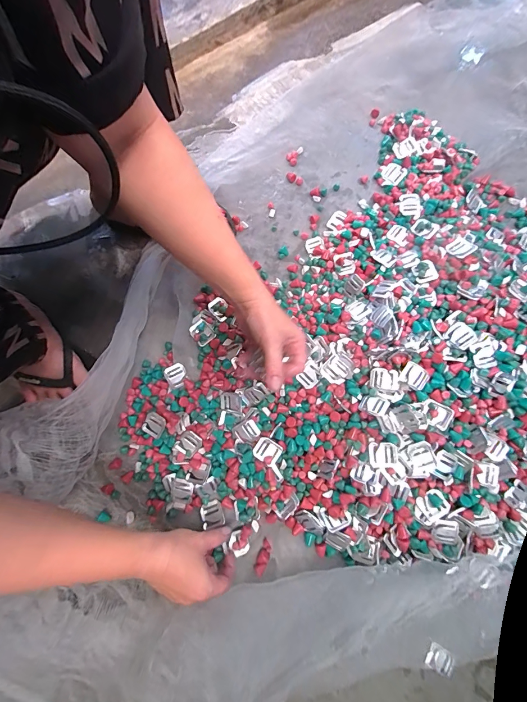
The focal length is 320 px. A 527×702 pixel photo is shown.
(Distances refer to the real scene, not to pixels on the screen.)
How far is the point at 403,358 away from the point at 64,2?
440 millimetres

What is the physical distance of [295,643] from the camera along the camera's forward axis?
0.348 m

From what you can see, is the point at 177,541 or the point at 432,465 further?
the point at 432,465

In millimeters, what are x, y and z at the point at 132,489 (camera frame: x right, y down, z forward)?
(-184, 195, 447)

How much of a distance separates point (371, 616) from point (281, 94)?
2.583 feet

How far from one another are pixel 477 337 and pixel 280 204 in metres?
0.369

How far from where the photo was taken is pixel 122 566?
1.048 feet

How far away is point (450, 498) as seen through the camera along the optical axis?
412 mm

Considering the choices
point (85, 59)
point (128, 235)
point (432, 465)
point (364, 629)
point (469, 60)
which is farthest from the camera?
point (469, 60)

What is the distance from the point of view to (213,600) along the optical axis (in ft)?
1.201

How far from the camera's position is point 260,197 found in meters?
0.546

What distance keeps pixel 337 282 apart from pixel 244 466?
308 millimetres

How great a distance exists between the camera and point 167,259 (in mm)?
498

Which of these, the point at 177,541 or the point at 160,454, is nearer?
the point at 177,541

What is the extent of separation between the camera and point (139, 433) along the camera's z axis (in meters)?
0.462

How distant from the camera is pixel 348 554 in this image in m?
0.410

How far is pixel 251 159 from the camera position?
55.5 cm

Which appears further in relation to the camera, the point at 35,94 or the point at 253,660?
the point at 253,660

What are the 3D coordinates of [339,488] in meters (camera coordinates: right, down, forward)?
(0.098, 0.178, 0.415)

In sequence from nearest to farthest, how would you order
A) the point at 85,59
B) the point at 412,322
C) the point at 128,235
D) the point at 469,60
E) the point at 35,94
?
the point at 35,94 → the point at 85,59 → the point at 412,322 → the point at 128,235 → the point at 469,60

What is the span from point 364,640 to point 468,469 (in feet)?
0.759

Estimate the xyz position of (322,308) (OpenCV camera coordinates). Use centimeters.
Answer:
(9.1, -6.6, 49.4)

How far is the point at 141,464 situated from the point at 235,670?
0.254m
